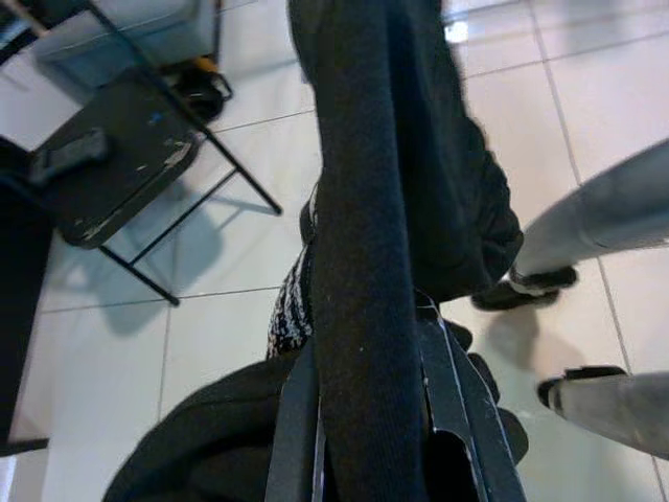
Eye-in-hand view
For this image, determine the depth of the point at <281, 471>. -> The camera is 0.065 metres from the point at <281, 471>.
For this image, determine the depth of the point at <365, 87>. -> The camera is 0.083 metres from the point at <365, 87>.
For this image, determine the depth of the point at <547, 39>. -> The camera is 1.097 metres from the point at <547, 39>.
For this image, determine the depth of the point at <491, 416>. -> The camera is 0.072 metres from the point at <491, 416>.
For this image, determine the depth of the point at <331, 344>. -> The camera is 0.070 metres from the point at <331, 344>.
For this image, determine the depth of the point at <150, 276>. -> The camera is 1.099 metres from the point at <150, 276>.
